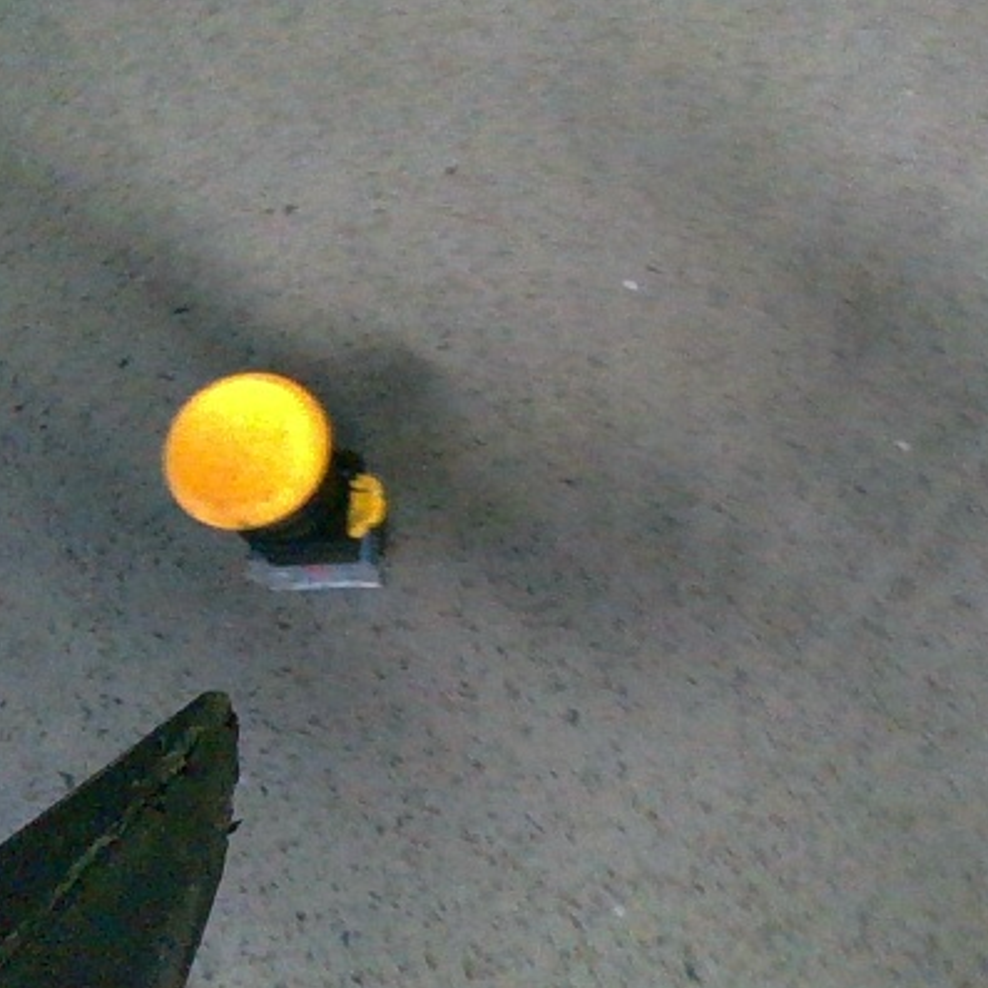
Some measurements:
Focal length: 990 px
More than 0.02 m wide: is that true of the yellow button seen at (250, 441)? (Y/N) Y
